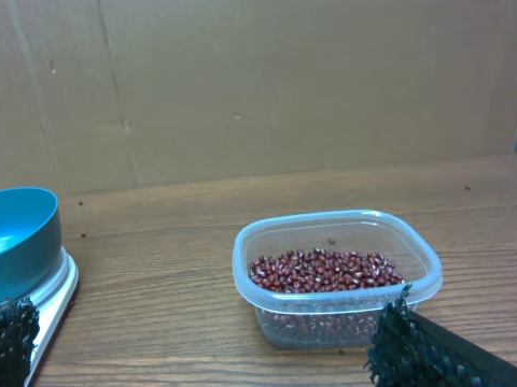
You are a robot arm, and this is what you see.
If x were measured rightward from the left edge, which of the scale at (51, 296) and the image centre would have the higher x, the object or the centre?
Answer: the centre
If the photo were mistakenly rotated 180 degrees and then flipped top-to-bottom, which side of centre would the scale at (51, 296) be on, left or right?
Answer: right
